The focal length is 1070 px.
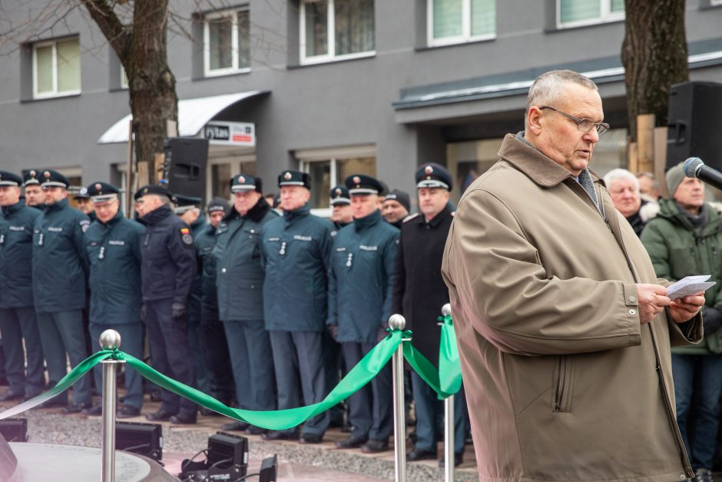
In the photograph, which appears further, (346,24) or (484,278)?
(346,24)

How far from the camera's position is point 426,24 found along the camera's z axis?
1928cm

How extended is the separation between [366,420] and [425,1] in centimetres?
1201

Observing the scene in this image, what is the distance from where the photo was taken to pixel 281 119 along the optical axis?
69.2ft

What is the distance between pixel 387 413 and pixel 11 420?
3016mm

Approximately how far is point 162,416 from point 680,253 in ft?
17.9

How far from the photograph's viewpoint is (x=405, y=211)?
33.3 ft

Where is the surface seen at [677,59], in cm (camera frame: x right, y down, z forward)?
(270, -155, 915)

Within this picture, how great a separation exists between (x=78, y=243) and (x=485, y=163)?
9.43 meters

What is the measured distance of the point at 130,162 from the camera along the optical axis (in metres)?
12.7

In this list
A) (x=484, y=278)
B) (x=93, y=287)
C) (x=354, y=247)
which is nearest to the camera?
(x=484, y=278)

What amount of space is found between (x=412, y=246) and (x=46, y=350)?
5003 mm

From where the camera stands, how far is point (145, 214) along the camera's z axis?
34.2 ft

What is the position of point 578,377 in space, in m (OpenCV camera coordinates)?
(0.68, 0.43, 3.36)

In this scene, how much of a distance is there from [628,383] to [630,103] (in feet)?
21.1

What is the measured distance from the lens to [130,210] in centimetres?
1338

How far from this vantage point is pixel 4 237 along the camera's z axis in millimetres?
11734

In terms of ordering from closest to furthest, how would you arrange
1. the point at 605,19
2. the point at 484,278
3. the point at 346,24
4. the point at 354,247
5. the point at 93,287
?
the point at 484,278 → the point at 354,247 → the point at 93,287 → the point at 605,19 → the point at 346,24

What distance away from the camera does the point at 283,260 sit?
30.6 ft

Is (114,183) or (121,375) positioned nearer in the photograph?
(121,375)

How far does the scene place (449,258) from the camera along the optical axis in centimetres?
362

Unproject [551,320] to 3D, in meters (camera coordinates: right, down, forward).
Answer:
(0.58, 0.24, 3.27)

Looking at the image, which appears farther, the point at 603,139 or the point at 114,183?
the point at 114,183
